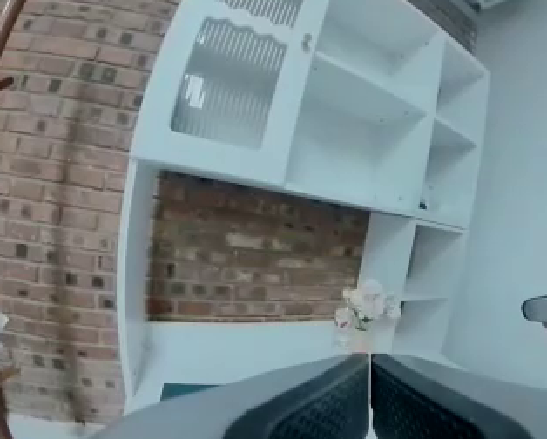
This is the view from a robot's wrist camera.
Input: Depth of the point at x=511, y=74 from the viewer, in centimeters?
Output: Approximately 87.3 cm.
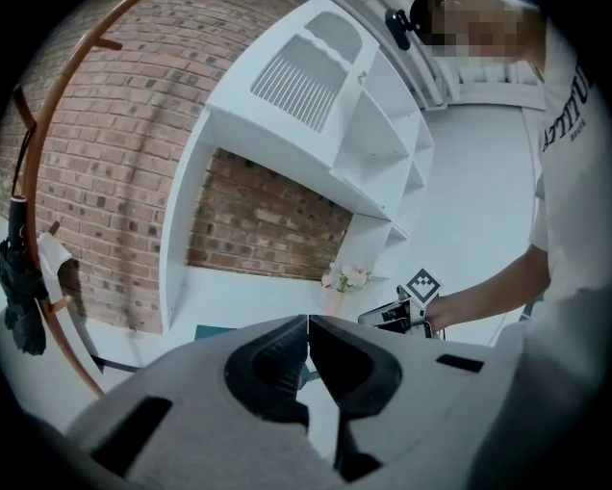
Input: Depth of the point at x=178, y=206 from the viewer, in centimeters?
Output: Approximately 22.9 cm.
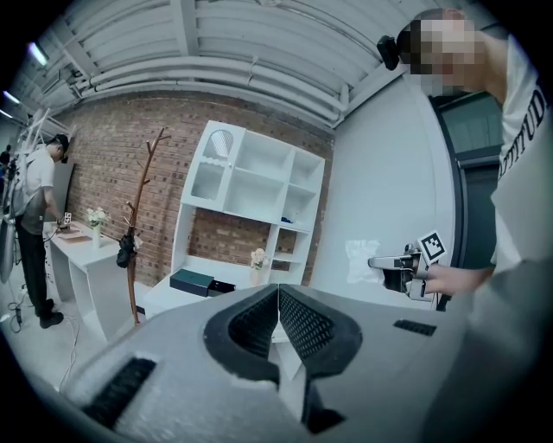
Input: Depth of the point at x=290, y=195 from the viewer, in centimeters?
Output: Approximately 121.4 cm.
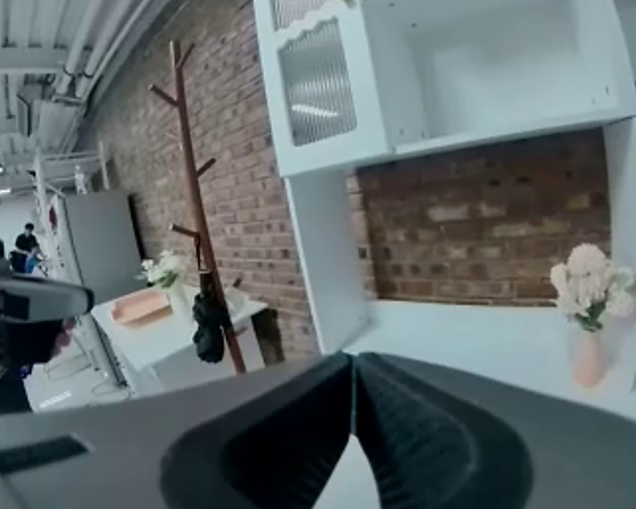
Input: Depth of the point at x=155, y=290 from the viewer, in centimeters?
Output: Approximately 181.8 cm.
